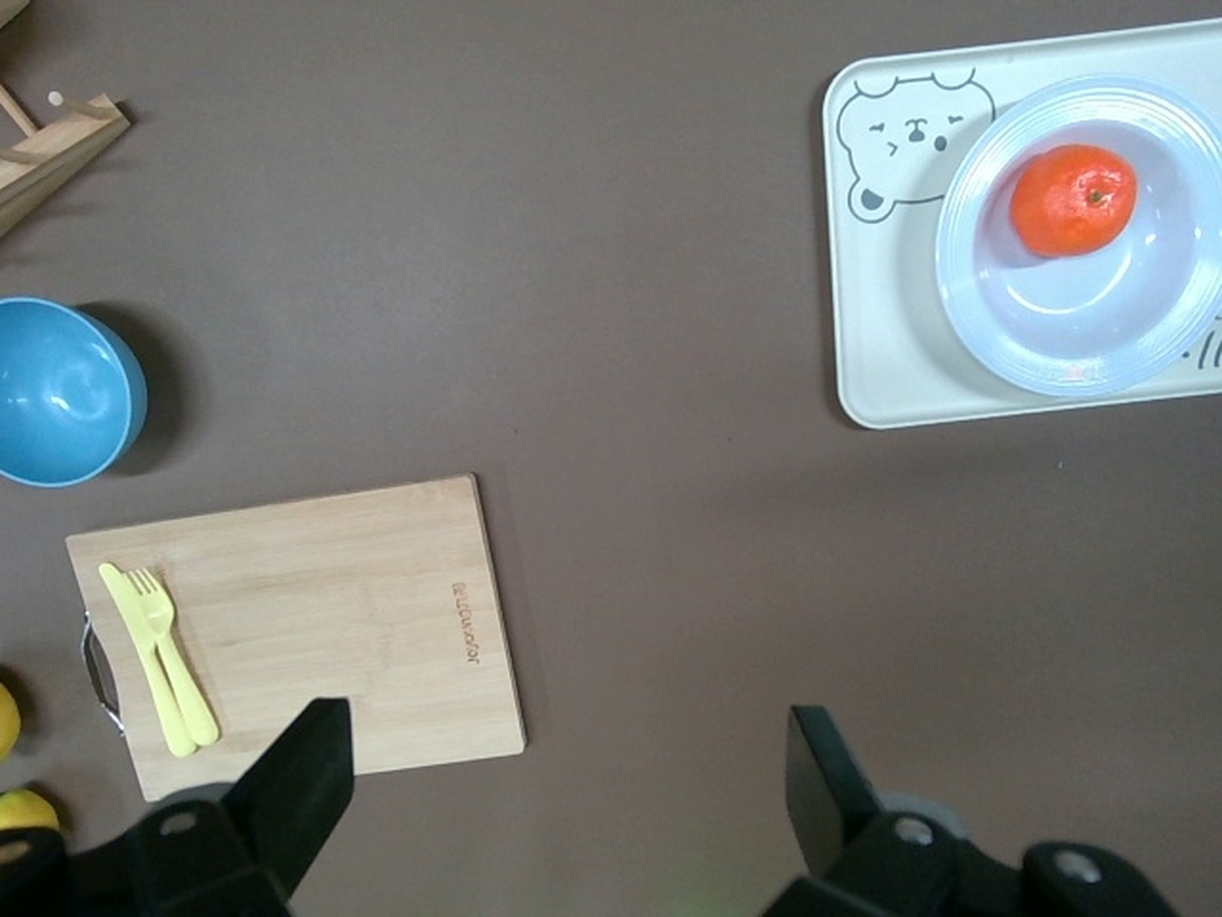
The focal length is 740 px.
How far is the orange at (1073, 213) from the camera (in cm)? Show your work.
True size ≈ 7.5 cm
Edges: (1073, 144), (1073, 255)
Size in pixels = 255 - 144 = 111 px
Distance = focal length · true size / size in pixels = 740 · 7.5 / 111 = 50.0 cm
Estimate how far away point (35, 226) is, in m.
0.552
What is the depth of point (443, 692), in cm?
60.6
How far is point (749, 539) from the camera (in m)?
0.596
